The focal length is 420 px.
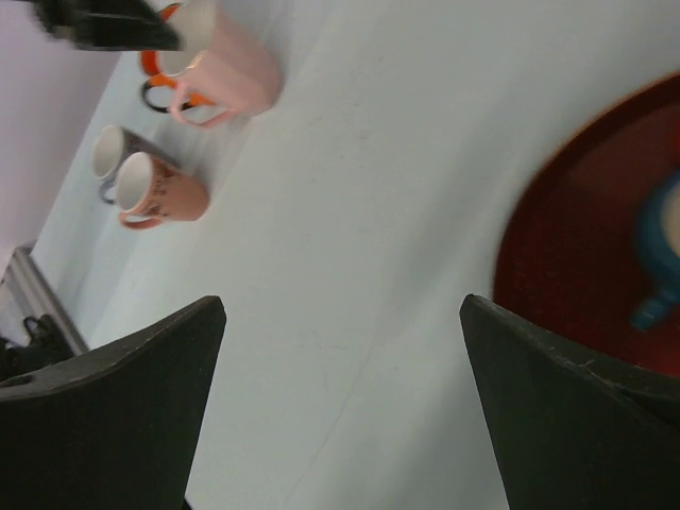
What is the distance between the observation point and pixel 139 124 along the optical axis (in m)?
0.630

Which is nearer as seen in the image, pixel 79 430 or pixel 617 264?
pixel 79 430

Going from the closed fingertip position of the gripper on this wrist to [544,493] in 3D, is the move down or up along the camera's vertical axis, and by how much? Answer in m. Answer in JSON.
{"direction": "down", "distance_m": 0.035}

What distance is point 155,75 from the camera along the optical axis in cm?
47.3

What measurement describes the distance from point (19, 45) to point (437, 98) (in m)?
0.687

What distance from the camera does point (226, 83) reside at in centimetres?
41.9

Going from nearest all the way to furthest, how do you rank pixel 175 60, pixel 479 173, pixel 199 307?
pixel 199 307 < pixel 479 173 < pixel 175 60

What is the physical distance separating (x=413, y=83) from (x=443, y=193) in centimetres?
11.6

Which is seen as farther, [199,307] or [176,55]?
[176,55]

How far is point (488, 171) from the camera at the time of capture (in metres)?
0.334

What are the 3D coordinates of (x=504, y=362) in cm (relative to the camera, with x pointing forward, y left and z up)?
(11.1, -4.3, -2.8)

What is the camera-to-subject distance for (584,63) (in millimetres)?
309

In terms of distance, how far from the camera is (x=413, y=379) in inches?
13.24

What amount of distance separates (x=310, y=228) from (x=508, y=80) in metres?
0.221

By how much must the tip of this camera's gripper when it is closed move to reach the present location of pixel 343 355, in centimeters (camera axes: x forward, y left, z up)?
(22.5, 0.0, -7.1)

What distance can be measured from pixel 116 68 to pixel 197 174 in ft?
1.114

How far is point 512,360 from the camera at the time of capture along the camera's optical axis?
10.6 centimetres

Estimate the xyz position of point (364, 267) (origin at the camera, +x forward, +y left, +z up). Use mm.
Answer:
(379, -18, -9)

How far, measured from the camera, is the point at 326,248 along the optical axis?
0.405 metres

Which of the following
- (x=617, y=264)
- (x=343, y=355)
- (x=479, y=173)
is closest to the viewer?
(x=617, y=264)

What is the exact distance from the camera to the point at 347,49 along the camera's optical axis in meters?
0.436

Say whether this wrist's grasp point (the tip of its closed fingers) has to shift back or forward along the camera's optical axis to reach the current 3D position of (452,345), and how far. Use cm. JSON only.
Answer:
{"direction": "forward", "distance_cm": 17.5}

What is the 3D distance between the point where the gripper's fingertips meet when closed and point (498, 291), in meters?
0.185

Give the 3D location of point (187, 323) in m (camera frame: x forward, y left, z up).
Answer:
(0.117, 0.044, -0.019)

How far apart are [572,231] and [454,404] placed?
15.4 cm

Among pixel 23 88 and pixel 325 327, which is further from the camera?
pixel 23 88

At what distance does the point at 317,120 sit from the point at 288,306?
198mm
